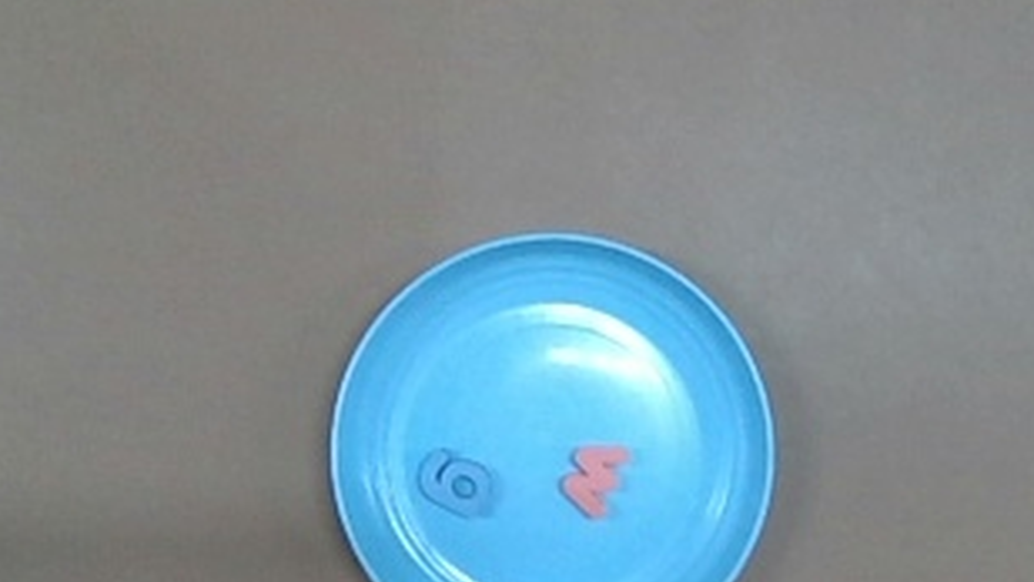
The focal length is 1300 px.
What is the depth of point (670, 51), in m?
0.590
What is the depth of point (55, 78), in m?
0.586
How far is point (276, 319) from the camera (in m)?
0.595
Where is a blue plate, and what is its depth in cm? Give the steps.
Pixel: (550, 433)
Endpoints: (332, 453), (771, 453)
Size in the image = 771 - 332 = 439 px
Physical size ~ 19.6 cm
Depth = focal length * physical size / size in the image = 1300 * 19.6 / 439 = 58.0 cm
